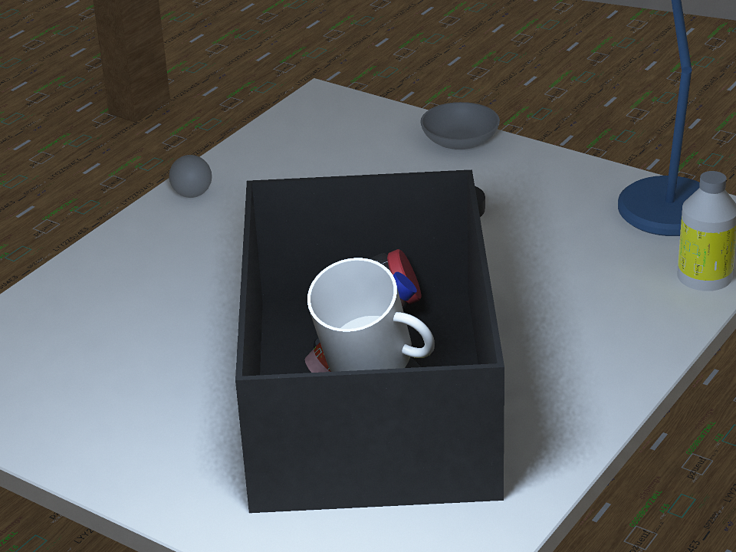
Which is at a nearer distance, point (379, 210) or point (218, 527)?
point (218, 527)

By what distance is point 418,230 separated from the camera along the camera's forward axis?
198.0 cm

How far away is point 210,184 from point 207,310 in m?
0.298

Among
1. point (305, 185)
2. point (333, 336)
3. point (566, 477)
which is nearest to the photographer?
point (333, 336)

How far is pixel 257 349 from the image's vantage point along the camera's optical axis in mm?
1897

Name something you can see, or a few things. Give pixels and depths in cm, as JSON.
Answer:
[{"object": "ball", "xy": [190, 175], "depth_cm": 221.0}, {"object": "mug", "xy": [359, 305], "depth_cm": 172.8}]

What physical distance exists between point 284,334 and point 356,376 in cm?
35.7

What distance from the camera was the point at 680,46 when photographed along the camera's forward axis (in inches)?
79.29

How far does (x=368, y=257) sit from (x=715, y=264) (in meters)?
0.412

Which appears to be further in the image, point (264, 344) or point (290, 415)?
point (264, 344)

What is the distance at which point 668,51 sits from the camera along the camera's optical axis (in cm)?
464.3

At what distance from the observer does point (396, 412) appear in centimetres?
165.4

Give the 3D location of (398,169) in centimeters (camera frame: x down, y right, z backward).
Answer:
(-14.4, 4.1, -228.8)

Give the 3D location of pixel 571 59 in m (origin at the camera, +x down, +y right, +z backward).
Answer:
(-0.594, 0.558, -4.627)

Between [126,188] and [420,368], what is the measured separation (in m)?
2.608

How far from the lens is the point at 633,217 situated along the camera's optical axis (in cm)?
213.5

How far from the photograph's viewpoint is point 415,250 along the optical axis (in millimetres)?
1995

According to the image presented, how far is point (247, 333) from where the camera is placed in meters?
1.734
